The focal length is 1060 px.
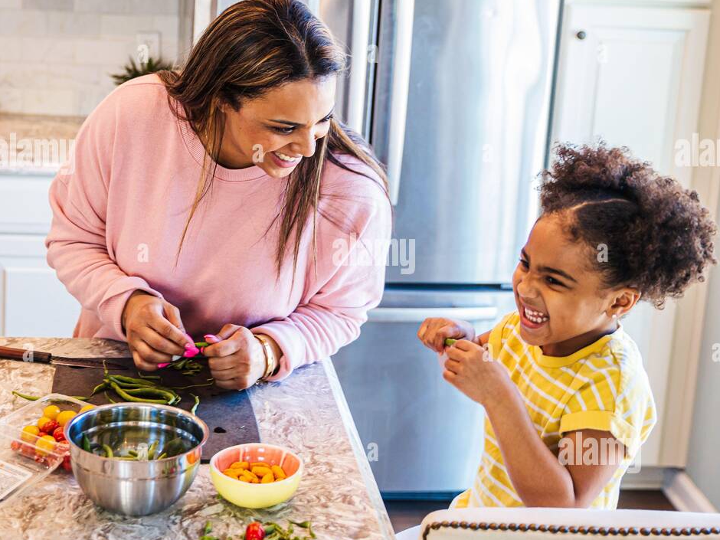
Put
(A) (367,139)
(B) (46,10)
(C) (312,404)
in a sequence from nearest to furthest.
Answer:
(C) (312,404) < (A) (367,139) < (B) (46,10)

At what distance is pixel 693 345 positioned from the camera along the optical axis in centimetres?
314

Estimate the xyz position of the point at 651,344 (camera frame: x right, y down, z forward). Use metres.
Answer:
(0.87, 0.22, 3.15)

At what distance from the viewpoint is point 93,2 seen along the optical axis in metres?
3.49

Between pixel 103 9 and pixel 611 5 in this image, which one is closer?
pixel 611 5

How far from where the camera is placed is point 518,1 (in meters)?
2.85

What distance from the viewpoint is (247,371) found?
5.26ft

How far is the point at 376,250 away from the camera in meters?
1.82

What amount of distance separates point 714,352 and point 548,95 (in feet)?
2.90

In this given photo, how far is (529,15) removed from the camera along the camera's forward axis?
2.86 m

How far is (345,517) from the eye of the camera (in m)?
1.27

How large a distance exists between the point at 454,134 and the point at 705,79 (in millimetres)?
749

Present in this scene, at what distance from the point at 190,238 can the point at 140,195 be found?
0.35ft

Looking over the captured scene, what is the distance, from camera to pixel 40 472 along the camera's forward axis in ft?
4.33

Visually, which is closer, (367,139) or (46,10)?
(367,139)

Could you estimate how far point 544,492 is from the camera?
4.60 ft

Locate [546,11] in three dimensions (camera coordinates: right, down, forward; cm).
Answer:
(51, -70, 287)

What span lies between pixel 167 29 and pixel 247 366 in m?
2.18

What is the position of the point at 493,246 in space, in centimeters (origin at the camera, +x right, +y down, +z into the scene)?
(38, -7, 299)

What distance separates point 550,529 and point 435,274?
1.89 metres

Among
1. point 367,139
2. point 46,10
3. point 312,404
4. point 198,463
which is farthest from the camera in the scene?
point 46,10

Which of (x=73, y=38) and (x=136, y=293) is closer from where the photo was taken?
(x=136, y=293)

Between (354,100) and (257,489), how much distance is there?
1.73 m
